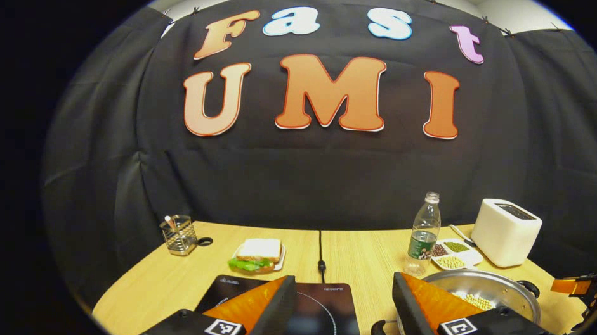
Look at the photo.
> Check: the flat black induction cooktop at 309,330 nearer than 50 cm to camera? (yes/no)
yes
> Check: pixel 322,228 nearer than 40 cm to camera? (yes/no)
no
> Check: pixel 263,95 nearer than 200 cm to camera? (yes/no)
yes
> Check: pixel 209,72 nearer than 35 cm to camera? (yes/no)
no
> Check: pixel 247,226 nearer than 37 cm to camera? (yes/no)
no
